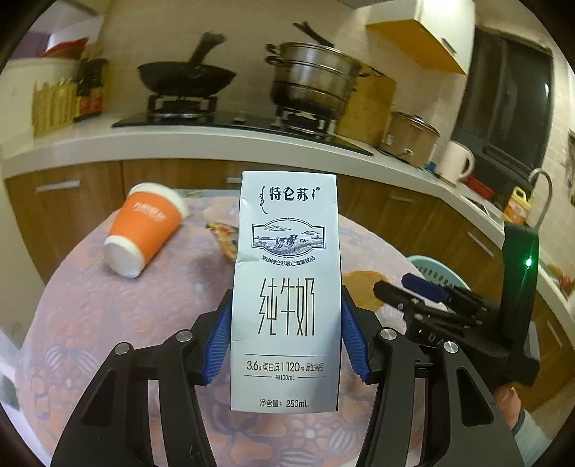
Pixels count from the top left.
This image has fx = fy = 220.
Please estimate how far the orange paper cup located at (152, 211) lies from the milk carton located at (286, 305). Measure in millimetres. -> Best guess: 208 mm.
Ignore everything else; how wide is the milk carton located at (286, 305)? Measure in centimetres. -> Around 5.3 cm across.
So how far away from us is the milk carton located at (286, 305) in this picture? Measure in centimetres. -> Close to 10.3 cm.
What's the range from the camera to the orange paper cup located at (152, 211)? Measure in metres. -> Looks like 0.223 m.
